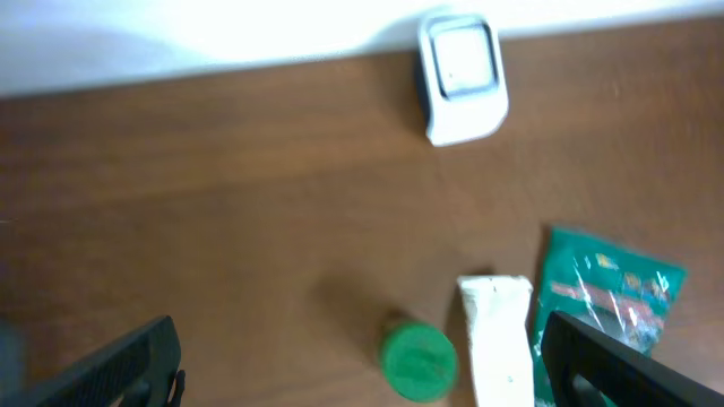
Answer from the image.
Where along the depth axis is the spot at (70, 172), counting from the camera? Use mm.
The spot at (70, 172) sits about 431 mm away.
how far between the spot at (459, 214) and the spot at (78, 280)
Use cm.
It's about 44.3 cm.
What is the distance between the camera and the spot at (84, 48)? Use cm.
Its depth is about 39.7 cm.
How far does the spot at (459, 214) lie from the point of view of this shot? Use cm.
44.9 cm, roughly.
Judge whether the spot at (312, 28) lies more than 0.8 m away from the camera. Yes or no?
no
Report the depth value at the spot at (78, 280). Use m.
0.404 m from the camera.
